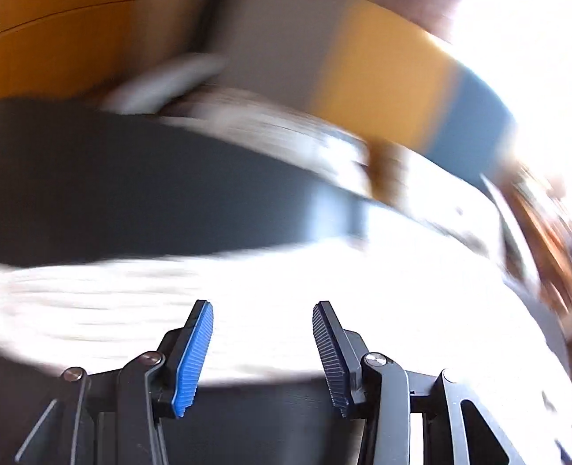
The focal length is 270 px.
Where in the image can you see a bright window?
[548,35]

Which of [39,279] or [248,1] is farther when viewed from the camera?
[248,1]

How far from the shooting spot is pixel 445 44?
70.0 cm

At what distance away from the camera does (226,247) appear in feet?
0.93

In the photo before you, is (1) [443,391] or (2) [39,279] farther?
(2) [39,279]

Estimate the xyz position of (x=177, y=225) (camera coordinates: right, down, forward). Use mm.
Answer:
(-118, -7, 281)

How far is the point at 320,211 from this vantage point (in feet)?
1.23

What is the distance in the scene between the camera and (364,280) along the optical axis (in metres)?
0.29

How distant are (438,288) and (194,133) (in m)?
0.44

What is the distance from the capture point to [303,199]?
0.38m

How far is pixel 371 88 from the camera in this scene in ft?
2.50

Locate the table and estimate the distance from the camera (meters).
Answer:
(108,190), 0.277 meters

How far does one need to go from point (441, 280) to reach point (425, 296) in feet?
0.19

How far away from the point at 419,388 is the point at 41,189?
1.330ft

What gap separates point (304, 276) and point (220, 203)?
0.453ft

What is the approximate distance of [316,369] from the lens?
218 millimetres

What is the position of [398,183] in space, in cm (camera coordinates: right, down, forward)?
(32.8, -14.1, 73.6)

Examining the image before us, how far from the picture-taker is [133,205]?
277 millimetres
